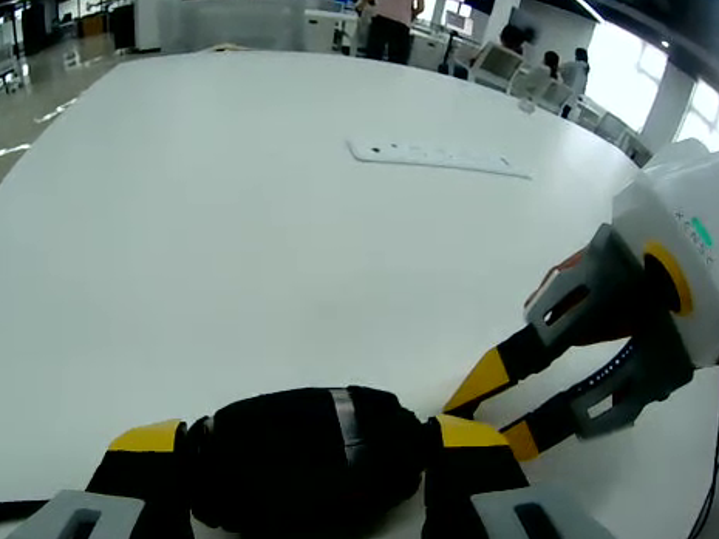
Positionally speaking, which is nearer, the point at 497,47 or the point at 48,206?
the point at 48,206

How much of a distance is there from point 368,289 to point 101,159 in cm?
31.4

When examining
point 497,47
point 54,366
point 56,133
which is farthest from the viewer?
point 497,47

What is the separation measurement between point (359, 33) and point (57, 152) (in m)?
3.192

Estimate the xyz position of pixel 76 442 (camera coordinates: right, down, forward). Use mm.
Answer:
(-145, 94, 105)

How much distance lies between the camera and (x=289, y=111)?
1.332ft

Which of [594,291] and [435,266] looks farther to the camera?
[435,266]

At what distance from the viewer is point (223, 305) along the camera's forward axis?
0.625ft

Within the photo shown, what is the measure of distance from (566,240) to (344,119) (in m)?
0.337

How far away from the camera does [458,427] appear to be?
9.6 cm

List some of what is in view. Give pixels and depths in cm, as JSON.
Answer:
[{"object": "case", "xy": [286, 481], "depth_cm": 7.5}, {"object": "table", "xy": [231, 210], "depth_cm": 24.7}]

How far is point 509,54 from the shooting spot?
2185 millimetres

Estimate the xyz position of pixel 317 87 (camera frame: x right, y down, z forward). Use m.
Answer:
(-0.066, -0.320, 0.509)

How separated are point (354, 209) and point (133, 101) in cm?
40.7

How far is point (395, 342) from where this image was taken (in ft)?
0.667

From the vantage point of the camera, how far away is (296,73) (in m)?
0.557

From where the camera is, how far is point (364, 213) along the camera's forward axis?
28.2cm

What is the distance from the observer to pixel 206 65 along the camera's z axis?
52.7 cm
